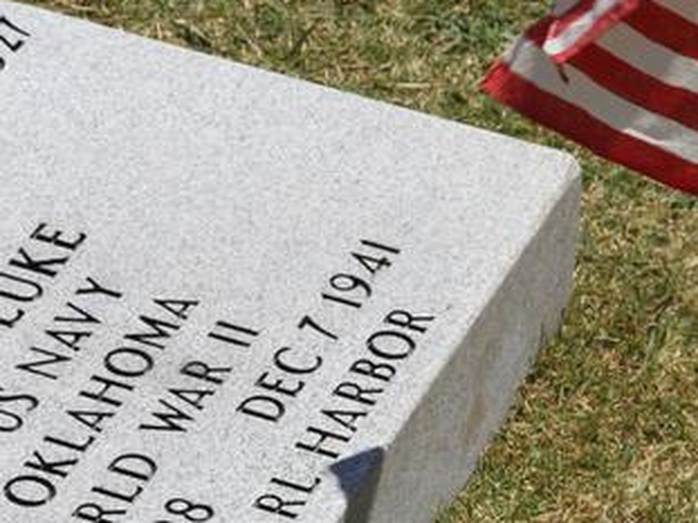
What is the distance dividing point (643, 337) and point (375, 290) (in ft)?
3.08

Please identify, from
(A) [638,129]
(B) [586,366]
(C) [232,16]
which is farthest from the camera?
(C) [232,16]

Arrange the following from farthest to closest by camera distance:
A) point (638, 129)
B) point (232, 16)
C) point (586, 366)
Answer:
1. point (232, 16)
2. point (586, 366)
3. point (638, 129)

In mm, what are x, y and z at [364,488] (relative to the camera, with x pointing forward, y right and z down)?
(5082, 27, 384)

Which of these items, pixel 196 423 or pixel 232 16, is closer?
pixel 196 423

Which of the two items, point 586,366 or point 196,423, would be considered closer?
point 196,423

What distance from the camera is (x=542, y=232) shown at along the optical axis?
18.9 ft

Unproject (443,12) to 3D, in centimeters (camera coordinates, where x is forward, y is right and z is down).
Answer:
(727, 23, -60)

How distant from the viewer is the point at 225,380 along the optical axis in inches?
207

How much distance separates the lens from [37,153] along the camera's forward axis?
577cm

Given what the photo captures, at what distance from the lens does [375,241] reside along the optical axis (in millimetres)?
5603

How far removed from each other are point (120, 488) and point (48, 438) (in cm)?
17

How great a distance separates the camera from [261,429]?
16.9 ft

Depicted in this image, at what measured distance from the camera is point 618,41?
4.74 metres

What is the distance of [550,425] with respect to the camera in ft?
19.5

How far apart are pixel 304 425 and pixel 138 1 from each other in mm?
2324

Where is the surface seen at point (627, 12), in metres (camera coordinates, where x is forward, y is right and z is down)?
(4.70, 0.43, -0.39)

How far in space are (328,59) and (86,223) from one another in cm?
160

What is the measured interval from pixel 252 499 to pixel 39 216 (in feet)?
2.88

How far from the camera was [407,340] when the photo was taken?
5.37 metres

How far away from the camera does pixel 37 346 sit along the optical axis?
17.3ft

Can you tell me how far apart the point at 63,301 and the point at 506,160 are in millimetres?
968

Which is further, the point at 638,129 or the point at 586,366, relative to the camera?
the point at 586,366
